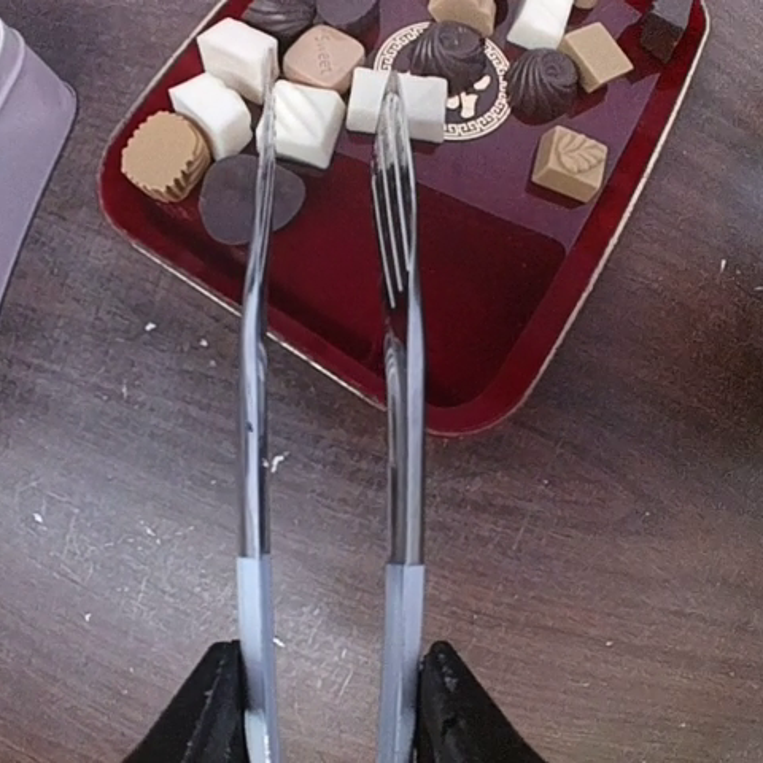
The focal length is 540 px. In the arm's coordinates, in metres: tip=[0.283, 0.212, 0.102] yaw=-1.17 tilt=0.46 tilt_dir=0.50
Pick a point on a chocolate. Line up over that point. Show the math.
Chocolate: at (542, 80)
Spot straight below the gripper: (343, 542)
Offset right in the image ≈ 0.079 m
Offset up in the image ≈ 0.162 m
Image right, in the arm's axes = (cos(yaw), sin(yaw)) = (cos(-1.17), sin(-1.17)) = (0.390, -0.921)
Image up, in the arm's axes = (-sin(yaw), cos(yaw)) = (0.921, 0.390)
Move = offset right × image right + offset up × image up = 0.079 × (0.390, -0.921) + 0.162 × (0.921, 0.390) = (0.180, -0.010) m
Target = tip + move = (0.283, 0.212) + (0.180, -0.010) = (0.463, 0.202) m
Distance to move = √(0.180² + (-0.010)²) = 0.180 m
Lined up already (within 0.02 m)? 0.180 ≥ 0.02, so no
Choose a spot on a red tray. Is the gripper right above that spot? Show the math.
Red tray: at (514, 255)
Spot straight below the gripper: (343, 542)
Offset right in the image ≈ 0.064 m
Offset up in the image ≈ 0.100 m
Image right, in the arm's axes = (cos(yaw), sin(yaw)) = (cos(-1.17), sin(-1.17)) = (0.390, -0.921)
Image up, in the arm's axes = (-sin(yaw), cos(yaw)) = (0.921, 0.390)
Move = offset right × image right + offset up × image up = 0.064 × (0.390, -0.921) + 0.100 × (0.921, 0.390) = (0.117, -0.020) m
Target = tip + move = (0.283, 0.212) + (0.117, -0.020) = (0.400, 0.192) m
Distance to move = √(0.117² + (-0.020)²) = 0.119 m
Lined up (within 0.02 m)? 0.119 ≥ 0.02, so no
